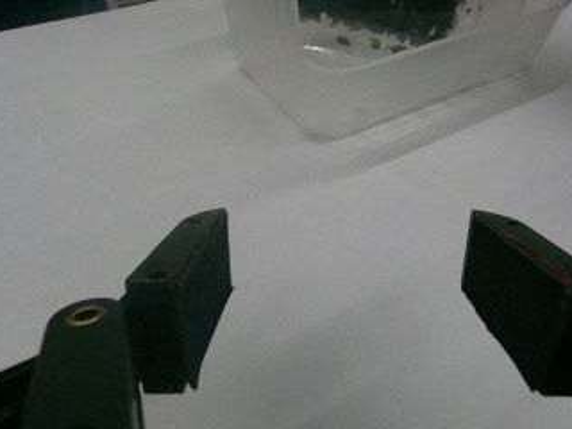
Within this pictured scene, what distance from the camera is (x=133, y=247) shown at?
190mm

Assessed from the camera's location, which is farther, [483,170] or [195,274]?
[483,170]

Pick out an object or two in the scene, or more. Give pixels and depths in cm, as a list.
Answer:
- tray (379,81): 21.9 cm

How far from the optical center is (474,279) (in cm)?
9.4

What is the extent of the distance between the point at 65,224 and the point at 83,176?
0.035 m

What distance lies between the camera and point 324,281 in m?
0.173

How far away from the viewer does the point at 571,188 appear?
0.684ft

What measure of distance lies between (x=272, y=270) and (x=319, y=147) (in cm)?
9.2

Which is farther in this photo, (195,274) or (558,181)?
(558,181)

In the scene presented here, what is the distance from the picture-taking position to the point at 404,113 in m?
0.255

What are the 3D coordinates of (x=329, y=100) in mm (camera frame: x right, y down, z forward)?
(25, -63, 214)

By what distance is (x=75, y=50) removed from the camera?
1.060 feet

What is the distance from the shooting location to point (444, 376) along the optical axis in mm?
144

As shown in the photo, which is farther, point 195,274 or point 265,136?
point 265,136

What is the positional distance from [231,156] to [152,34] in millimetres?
183

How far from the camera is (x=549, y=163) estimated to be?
223mm

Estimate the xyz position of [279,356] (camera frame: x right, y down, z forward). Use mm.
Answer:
(-2, 56, 151)

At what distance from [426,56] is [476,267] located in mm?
173
